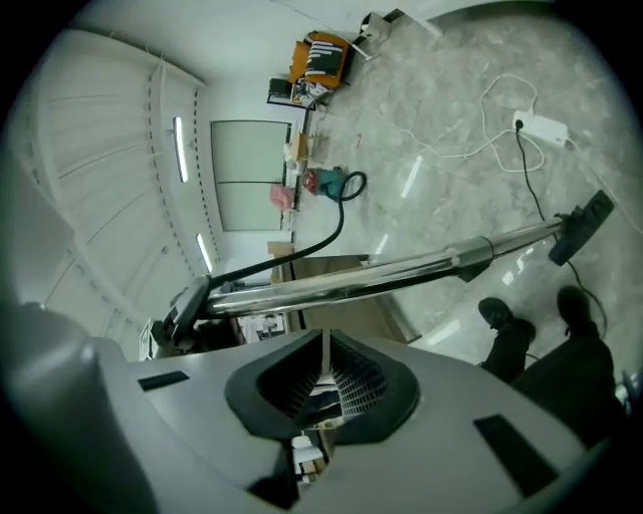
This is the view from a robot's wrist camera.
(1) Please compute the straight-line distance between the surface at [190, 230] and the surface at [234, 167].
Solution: Straight line: 2.14 meters.
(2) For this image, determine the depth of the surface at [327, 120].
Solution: Approximately 2.05 meters.
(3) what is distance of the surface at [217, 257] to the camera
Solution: About 4.96 meters from the camera.
